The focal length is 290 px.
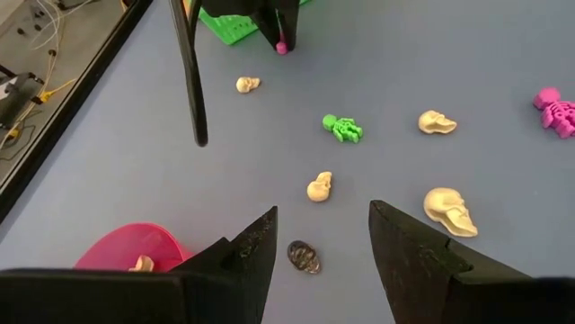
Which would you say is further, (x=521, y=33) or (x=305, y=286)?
(x=521, y=33)

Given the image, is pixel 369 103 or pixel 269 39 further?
pixel 269 39

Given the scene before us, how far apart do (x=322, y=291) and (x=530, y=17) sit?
26.9 cm

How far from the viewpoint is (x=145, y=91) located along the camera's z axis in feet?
1.255

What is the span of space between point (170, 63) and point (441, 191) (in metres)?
0.369

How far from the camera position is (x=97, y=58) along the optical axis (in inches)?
17.53

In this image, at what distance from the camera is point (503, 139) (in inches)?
7.71

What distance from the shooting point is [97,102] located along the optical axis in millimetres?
414

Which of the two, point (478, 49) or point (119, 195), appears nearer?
point (478, 49)

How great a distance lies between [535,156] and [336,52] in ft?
0.614

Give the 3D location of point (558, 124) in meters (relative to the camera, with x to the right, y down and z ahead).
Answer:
(0.170, -0.025, 0.182)

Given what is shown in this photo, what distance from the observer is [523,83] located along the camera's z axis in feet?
0.686

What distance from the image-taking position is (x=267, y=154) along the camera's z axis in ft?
0.853

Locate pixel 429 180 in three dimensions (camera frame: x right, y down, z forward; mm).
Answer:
(96, 11, 200)

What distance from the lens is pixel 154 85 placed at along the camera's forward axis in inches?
15.04

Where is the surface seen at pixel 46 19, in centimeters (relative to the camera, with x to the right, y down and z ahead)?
(-278.7, -165.9, 330.0)

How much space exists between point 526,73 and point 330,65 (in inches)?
6.18

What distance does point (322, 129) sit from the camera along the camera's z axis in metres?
0.252

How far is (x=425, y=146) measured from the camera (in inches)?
8.37

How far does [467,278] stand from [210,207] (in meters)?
0.224

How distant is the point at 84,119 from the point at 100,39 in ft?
9.039

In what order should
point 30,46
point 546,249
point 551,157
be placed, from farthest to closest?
point 30,46 > point 551,157 > point 546,249

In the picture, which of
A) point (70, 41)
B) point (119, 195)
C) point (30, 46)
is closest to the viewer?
point (119, 195)
